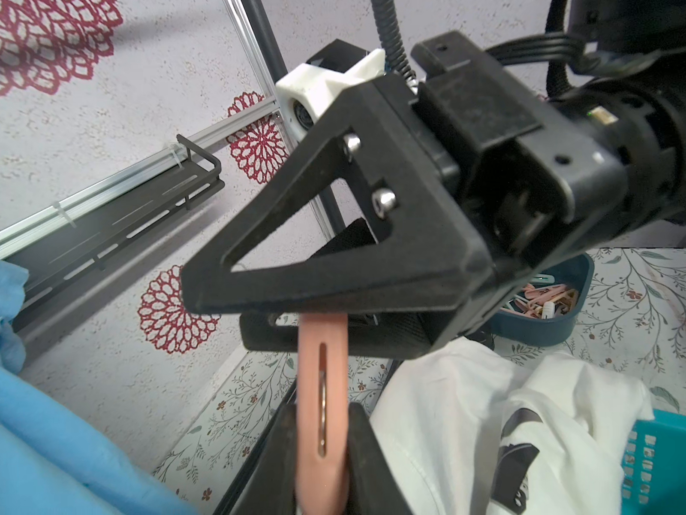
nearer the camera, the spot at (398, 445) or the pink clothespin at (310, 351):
the pink clothespin at (310, 351)
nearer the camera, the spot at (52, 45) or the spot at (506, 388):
the spot at (506, 388)
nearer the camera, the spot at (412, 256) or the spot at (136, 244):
the spot at (412, 256)
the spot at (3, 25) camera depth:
35cm
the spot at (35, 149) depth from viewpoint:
38cm
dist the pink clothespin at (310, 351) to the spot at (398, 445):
26cm
